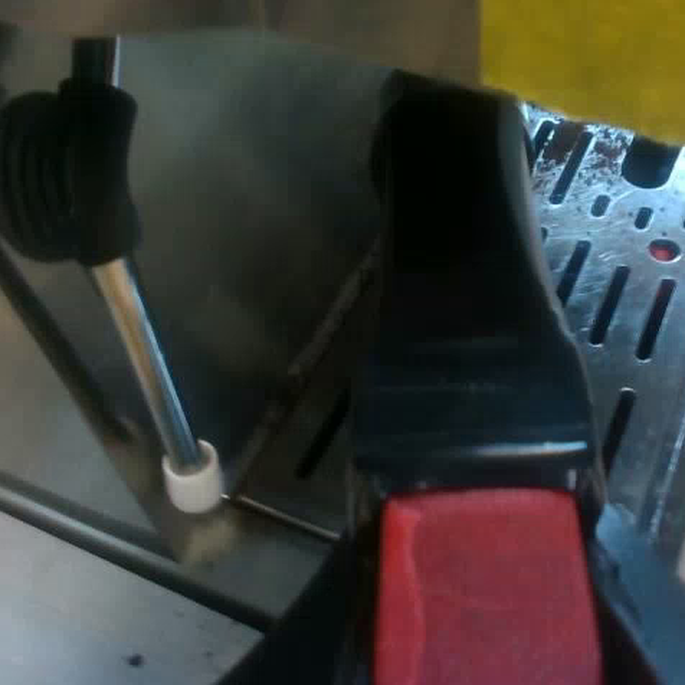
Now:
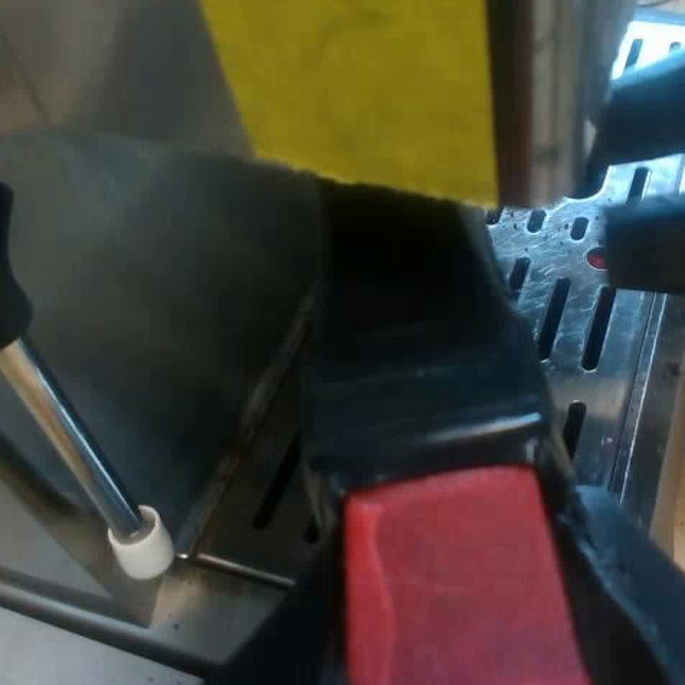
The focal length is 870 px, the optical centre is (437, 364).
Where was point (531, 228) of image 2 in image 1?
[595, 212]
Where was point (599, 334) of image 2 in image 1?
[655, 326]
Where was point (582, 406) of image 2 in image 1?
[631, 395]
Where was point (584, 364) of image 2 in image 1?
[638, 354]
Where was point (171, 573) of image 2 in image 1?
[215, 511]
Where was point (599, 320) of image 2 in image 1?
[656, 311]
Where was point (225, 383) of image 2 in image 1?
[281, 330]
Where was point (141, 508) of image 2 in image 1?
[200, 443]
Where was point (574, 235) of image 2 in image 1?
[638, 224]
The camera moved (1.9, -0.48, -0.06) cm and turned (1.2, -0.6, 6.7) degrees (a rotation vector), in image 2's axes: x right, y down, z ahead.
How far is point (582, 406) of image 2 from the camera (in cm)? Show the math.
Match in image 1: (631, 395)
Lens distortion: small
Without the rotation = (631, 395) rotated by (-1.2, 0.6, -6.7) degrees = (644, 390)
Parallax in x = 644 - 582 = 62 px
Pixels from centre = 644 - 437 = 207 px
Depth = (focal length × move right - pixels from centre × move ahead) / parallax = (870 × 1.9 - 207 × (-0.06)) / 62 = (1653 - (-12.42)) / 62 = 1665.42 / 62 = 26.9 cm
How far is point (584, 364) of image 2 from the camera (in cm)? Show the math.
Match in image 1: (638, 354)
Lens distortion: small
Without the rotation = (638, 354) rotated by (-1.2, 0.6, -6.7) degrees = (646, 348)
Parallax in x = 646 - 584 = 62 px
Pixels from centre = 646 - 437 = 209 px
Depth = (focal length × move right - pixels from centre × move ahead) / parallax = (870 × 1.9 - 209 × (-0.06)) / 62 = (1653 - (-12.54)) / 62 = 1665.54 / 62 = 26.9 cm
